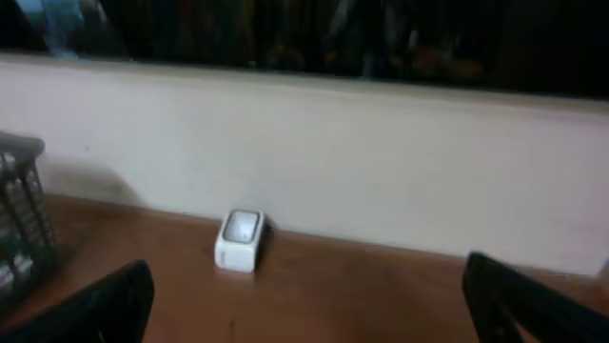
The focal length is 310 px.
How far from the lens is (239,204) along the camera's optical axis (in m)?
0.773

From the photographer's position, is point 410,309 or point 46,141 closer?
point 410,309

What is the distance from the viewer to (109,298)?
2.93 inches

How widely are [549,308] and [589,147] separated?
69.6 cm

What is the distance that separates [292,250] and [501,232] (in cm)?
47.0

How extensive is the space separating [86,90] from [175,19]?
0.959ft

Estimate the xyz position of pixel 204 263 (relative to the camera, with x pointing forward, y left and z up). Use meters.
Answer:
(0.687, 0.218, -0.208)

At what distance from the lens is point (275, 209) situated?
758 mm

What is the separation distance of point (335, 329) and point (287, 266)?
173 mm

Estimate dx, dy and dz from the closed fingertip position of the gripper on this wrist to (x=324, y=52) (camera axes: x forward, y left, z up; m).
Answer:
(0.472, -0.043, 0.250)

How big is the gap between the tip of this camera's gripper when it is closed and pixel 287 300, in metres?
0.565

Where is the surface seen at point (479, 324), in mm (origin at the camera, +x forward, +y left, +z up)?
(87, -50, -44)

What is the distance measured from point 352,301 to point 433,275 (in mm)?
200

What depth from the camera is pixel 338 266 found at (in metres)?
0.694

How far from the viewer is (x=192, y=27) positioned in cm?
58.7

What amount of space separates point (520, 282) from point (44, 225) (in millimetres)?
764

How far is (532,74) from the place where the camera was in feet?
1.716

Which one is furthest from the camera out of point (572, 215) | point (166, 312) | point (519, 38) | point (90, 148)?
point (90, 148)

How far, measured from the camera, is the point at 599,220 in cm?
62.8

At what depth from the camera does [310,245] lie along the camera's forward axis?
2.450 ft

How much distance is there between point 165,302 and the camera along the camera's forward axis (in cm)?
60.1

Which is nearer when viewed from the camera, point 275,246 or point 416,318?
point 416,318

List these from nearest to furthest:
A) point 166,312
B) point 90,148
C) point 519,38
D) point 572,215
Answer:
point 519,38 → point 166,312 → point 572,215 → point 90,148

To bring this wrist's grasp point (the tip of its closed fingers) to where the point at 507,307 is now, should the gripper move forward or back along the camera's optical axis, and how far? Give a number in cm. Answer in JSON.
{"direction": "back", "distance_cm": 2.0}

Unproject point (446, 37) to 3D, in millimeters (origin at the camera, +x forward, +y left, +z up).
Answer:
(520, -246, 225)

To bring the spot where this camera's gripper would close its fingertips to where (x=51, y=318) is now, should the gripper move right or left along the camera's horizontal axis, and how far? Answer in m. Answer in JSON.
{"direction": "left", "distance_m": 0.050}

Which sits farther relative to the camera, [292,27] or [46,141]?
[46,141]
